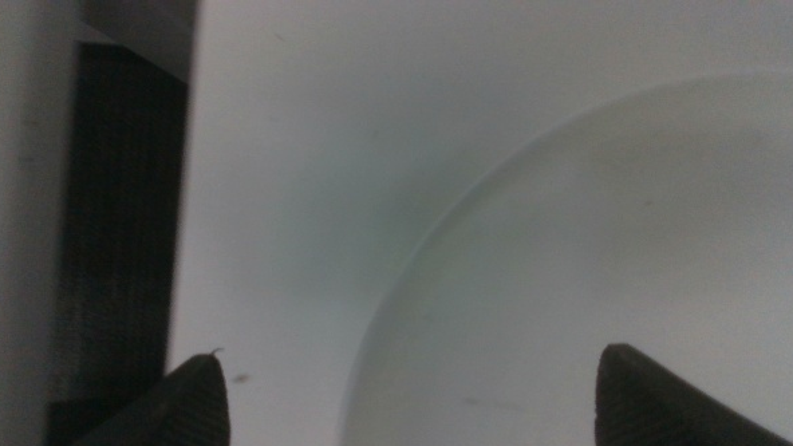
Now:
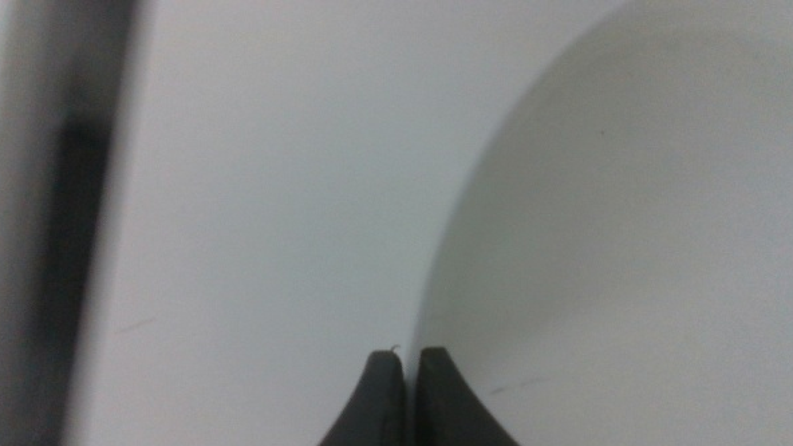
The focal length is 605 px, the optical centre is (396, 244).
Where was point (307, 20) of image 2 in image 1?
out of view
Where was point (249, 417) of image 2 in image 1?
out of view
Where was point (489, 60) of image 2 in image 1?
out of view
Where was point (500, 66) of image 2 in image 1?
out of view
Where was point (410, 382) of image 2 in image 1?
on the gripper
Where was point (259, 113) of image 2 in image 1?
out of view
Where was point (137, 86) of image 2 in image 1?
out of view
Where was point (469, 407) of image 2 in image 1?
on the gripper
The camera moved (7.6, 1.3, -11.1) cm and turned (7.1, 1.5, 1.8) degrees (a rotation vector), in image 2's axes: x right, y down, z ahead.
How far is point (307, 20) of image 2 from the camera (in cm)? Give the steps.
Same point in image 1: out of view, so can't triangulate
Depth by eye ≈ 27.4 cm
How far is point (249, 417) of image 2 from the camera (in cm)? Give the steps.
Same point in image 1: out of view, so can't triangulate
Depth by eye ≈ 25.8 cm
